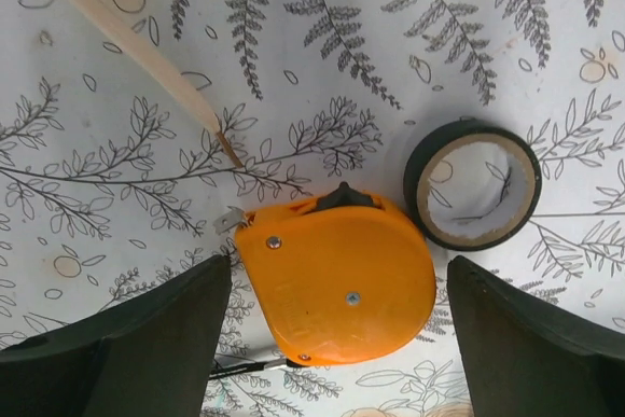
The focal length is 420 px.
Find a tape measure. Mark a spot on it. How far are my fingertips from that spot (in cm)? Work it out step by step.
Where the fingertips would meet: pixel (336, 264), depth ≈ 14.9 cm
Tape measure: pixel (338, 265), depth ≈ 12.8 cm
Ahead = object depth − fingertip depth = 12.8 − 14.9 = -2.1 cm
Right of the fingertips ≈ 0.1 cm
Down from the fingertips ≈ -0.2 cm
Straight-line distance = √(ahead² + right² + down²) = √((-2.1)² + 0.1² + (-0.2)²) = 2.1 cm
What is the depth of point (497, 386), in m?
0.103
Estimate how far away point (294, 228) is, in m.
0.123
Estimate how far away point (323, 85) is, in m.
0.127
